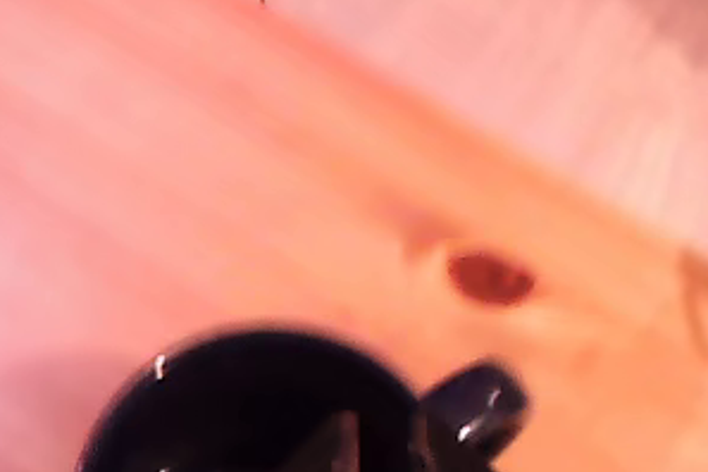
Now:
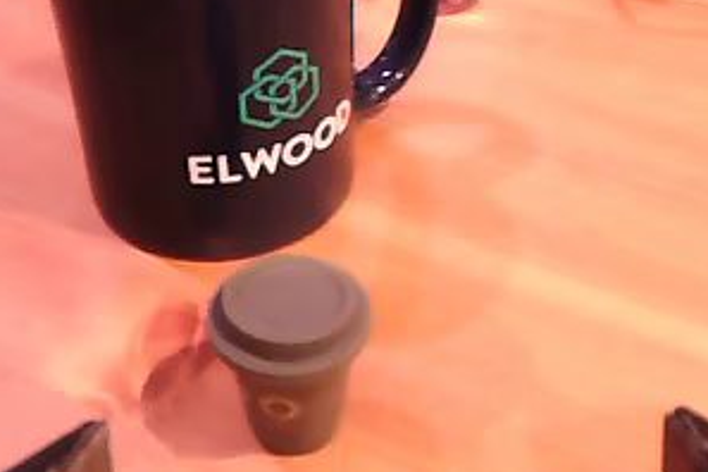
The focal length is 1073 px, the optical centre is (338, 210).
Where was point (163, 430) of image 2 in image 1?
out of view
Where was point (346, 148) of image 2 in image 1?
out of view
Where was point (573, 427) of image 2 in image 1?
out of view
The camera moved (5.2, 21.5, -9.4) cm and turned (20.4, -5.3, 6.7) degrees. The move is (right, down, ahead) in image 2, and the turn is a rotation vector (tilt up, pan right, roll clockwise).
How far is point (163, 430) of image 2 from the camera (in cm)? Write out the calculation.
In image 1: out of view, so can't triangulate
Estimated depth ~ 26.1 cm
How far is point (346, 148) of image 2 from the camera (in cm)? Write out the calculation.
In image 1: out of view, so can't triangulate
Estimated depth ~ 31.4 cm
